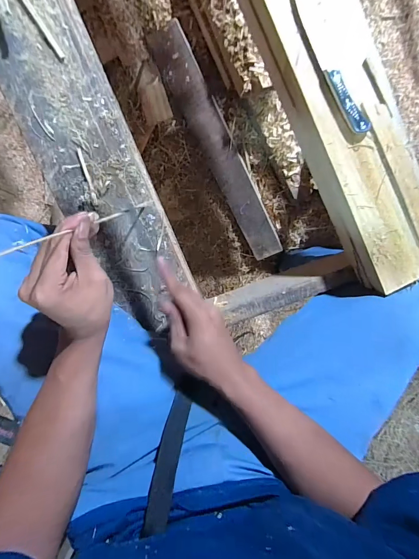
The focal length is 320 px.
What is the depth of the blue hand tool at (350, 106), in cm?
43.7
